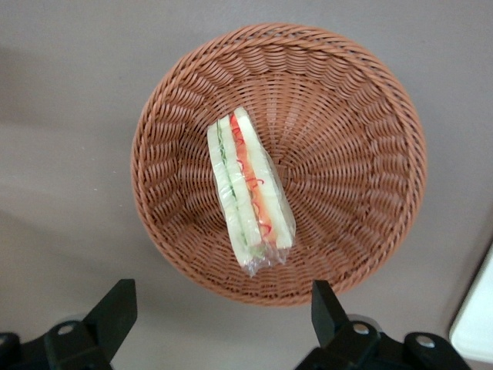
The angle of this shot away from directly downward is 18°.
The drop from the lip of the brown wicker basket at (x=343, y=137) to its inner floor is 4.7 cm.
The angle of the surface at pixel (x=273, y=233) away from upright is 53°.
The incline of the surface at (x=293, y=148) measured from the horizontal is 9°.
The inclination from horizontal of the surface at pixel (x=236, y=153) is 43°.
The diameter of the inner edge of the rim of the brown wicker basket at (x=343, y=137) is 27.4 cm.
